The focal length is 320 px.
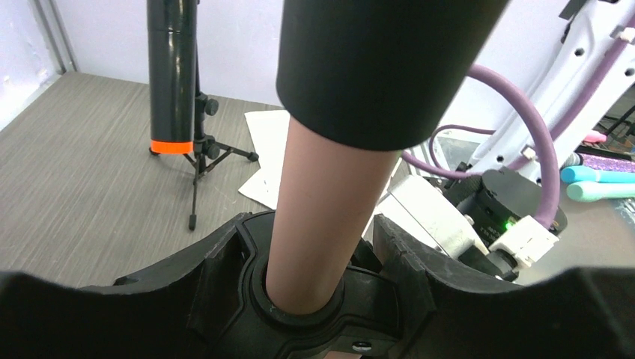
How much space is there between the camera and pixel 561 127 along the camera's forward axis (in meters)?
0.256

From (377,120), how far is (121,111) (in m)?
0.674

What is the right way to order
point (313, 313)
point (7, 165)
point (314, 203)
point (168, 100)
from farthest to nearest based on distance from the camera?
point (7, 165)
point (168, 100)
point (313, 313)
point (314, 203)

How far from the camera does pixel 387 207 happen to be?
0.152 metres

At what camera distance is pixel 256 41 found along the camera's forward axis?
638 millimetres

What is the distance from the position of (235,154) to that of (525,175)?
0.457 meters

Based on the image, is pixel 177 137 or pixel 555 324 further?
pixel 177 137

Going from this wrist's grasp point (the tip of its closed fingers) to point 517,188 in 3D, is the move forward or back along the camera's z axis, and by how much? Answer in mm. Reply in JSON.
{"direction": "forward", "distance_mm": 56}

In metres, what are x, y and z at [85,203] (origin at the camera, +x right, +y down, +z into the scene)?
(-0.330, 0.032, 0.456)

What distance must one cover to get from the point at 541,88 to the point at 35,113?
73.6 centimetres

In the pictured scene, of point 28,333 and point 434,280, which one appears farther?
point 434,280

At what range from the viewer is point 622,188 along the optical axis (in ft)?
2.249

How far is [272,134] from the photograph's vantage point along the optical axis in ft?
2.093

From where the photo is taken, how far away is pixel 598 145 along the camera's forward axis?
34.68 inches

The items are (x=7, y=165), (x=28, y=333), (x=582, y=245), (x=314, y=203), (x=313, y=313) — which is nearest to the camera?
(x=28, y=333)

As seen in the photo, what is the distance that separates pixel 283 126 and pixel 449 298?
625 mm

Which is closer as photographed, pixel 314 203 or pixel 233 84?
pixel 314 203

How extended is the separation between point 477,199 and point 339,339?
0.492 feet

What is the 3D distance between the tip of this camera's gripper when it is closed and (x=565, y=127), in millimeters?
235

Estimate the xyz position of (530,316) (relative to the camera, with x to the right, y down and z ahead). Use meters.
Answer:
(0.029, 0.018, 0.043)

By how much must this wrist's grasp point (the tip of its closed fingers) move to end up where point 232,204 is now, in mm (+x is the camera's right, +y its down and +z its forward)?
(-130, 18, 357)

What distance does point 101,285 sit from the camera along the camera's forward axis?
38.6 cm

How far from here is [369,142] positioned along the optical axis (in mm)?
59

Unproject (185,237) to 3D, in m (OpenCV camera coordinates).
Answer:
(-0.185, 0.079, 0.452)

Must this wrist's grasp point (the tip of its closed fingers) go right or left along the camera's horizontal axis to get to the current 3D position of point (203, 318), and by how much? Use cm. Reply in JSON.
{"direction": "left", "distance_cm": 2.6}

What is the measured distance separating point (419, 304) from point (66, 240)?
48.7cm

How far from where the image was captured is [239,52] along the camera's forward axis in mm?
652
